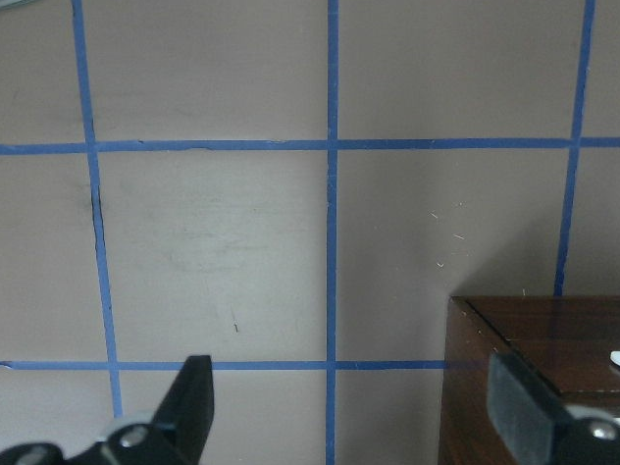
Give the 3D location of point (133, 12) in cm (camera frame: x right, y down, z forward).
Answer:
(-16.3, -20.5, 42.1)

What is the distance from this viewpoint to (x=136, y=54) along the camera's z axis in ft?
1.407

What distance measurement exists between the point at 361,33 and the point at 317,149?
0.116 metres

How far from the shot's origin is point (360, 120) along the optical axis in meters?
0.443

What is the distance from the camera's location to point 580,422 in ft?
0.344

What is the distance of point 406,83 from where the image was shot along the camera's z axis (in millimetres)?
437

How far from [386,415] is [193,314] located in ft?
0.770

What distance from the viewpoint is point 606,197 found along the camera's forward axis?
0.453 m

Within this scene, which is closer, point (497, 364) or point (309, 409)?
point (497, 364)

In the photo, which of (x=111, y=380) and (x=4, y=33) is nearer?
(x=4, y=33)

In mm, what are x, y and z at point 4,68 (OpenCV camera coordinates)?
(-289, -156, 429)

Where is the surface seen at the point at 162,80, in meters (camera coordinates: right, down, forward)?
(-0.141, -0.145, 0.433)

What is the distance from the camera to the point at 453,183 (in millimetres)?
452

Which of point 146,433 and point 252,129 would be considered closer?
point 146,433

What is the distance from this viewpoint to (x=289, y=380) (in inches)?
19.23

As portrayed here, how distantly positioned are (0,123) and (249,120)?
0.240 m

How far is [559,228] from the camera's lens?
0.459 meters

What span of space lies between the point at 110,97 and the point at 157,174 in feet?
0.274

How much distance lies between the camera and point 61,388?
492 mm

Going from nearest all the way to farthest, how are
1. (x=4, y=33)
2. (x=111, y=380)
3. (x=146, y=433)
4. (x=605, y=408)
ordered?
(x=146, y=433) → (x=605, y=408) → (x=4, y=33) → (x=111, y=380)

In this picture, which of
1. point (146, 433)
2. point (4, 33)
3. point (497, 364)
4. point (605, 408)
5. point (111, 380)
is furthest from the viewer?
point (111, 380)

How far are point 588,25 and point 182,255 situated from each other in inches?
17.88

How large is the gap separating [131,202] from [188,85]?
128mm
